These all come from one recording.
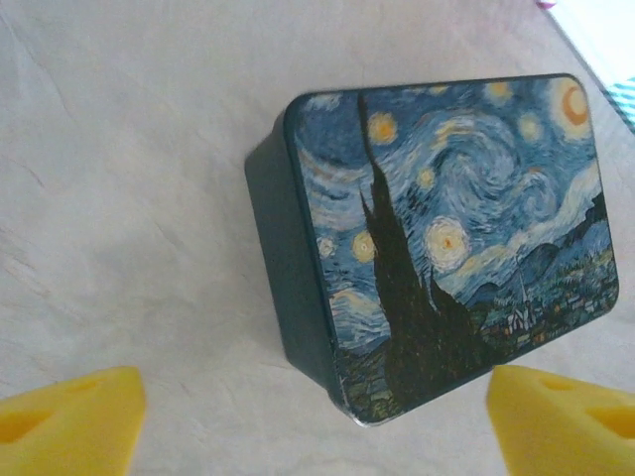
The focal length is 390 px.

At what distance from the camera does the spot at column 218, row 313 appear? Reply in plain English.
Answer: The camera sees the spot at column 218, row 313 at a depth of 20.0 cm.
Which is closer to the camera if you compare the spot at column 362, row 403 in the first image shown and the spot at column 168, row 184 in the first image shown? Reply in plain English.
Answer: Between the spot at column 362, row 403 in the first image shown and the spot at column 168, row 184 in the first image shown, the one more in the foreground is the spot at column 362, row 403 in the first image shown.
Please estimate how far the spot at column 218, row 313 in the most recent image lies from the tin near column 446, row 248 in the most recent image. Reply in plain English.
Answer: The real-world distance between the spot at column 218, row 313 in the most recent image and the tin near column 446, row 248 in the most recent image is approximately 11.6 cm.
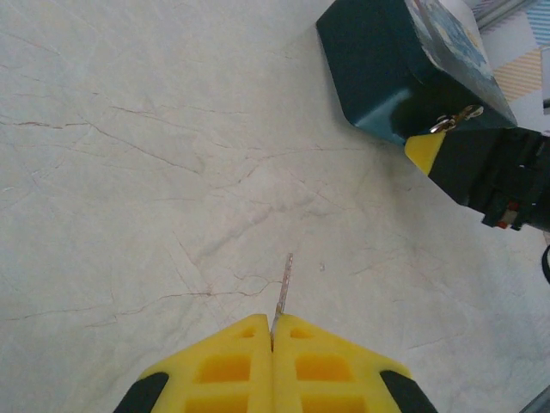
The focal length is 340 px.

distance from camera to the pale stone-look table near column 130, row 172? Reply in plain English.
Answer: From where the picture was taken, the pale stone-look table near column 130, row 172 is about 16.8 cm away.
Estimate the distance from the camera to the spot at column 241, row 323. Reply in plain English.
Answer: Seen from the camera, the spot at column 241, row 323 lies at a depth of 8.4 cm.
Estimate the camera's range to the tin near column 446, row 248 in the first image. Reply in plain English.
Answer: The range from the camera to the tin near column 446, row 248 in the first image is 16.3 cm.
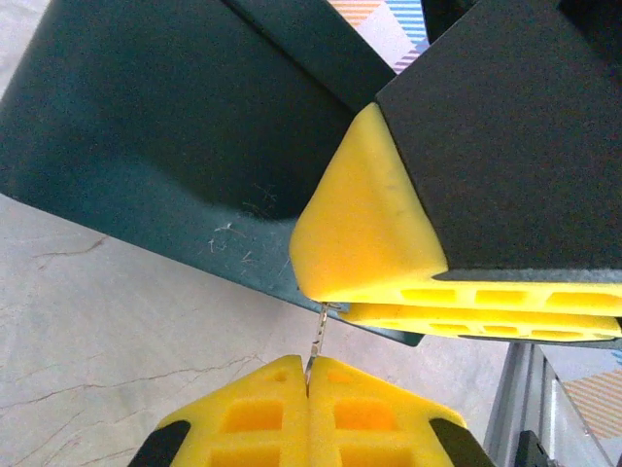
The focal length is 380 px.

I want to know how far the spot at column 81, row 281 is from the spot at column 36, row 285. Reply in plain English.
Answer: Taking depth into account, the spot at column 81, row 281 and the spot at column 36, row 285 are 1.5 cm apart.
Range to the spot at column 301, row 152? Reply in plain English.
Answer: The spot at column 301, row 152 sits 9.9 cm from the camera.
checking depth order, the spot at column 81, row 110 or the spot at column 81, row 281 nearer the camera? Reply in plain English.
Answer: Of the spot at column 81, row 110 and the spot at column 81, row 281, the one in front from the camera's view is the spot at column 81, row 110.
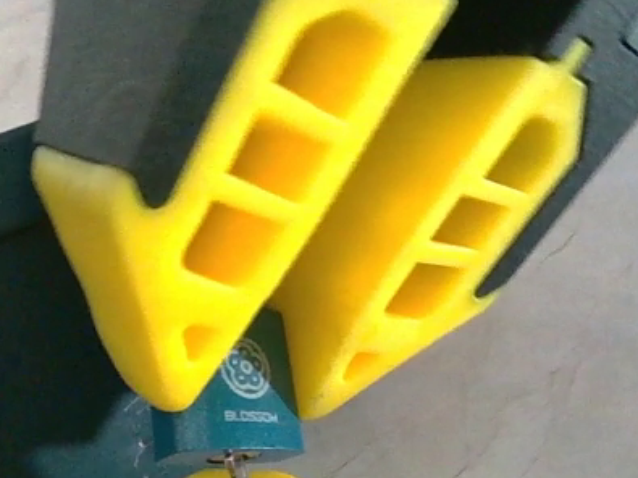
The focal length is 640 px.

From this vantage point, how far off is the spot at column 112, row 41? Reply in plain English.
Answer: Measured from the camera, the spot at column 112, row 41 is 7.0 cm away.
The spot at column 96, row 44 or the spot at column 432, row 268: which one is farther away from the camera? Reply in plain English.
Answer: Looking at the spot at column 96, row 44 and the spot at column 432, row 268, the one further back is the spot at column 432, row 268.
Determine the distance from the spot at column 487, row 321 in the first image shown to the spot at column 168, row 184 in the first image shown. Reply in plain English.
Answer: The segment joining the spot at column 487, row 321 in the first image shown and the spot at column 168, row 184 in the first image shown has a length of 16.3 cm.
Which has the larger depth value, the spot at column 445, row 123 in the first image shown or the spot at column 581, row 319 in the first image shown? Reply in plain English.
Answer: Of the two, the spot at column 445, row 123 in the first image shown and the spot at column 581, row 319 in the first image shown, the farther is the spot at column 581, row 319 in the first image shown.
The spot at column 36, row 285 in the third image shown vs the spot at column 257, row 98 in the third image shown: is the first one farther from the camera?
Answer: Yes.
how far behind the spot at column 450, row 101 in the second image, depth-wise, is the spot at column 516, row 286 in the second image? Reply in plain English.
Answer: How much farther the spot at column 516, row 286 in the second image is than the spot at column 450, row 101 in the second image from the camera: 19.9 cm.
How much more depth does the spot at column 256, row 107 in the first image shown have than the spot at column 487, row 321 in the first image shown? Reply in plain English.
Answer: The front-to-back separation from the spot at column 487, row 321 in the first image shown back to the spot at column 256, row 107 in the first image shown is 4.1 cm.
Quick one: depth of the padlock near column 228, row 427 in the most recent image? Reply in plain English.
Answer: The padlock near column 228, row 427 in the most recent image has a depth from the camera of 8.7 cm.
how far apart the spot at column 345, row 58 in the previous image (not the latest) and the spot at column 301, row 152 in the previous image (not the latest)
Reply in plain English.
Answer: Measured in 3D, the distance from the spot at column 345, row 58 in the previous image (not the latest) to the spot at column 301, row 152 in the previous image (not the latest) is 2.5 cm.
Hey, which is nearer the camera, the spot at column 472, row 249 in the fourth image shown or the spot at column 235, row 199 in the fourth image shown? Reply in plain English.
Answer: Comparing how far the spot at column 472, row 249 in the fourth image shown and the spot at column 235, row 199 in the fourth image shown are from the camera, the nearer is the spot at column 235, row 199 in the fourth image shown.
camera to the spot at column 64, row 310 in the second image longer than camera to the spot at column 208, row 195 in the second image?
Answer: No.
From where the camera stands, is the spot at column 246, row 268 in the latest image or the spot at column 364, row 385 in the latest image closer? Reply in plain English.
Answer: Of the spot at column 246, row 268 in the latest image and the spot at column 364, row 385 in the latest image, the shallower in depth is the spot at column 246, row 268 in the latest image.
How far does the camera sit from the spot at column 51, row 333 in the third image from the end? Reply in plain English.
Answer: The distance between the lens and the spot at column 51, row 333 in the third image from the end is 13.1 cm.
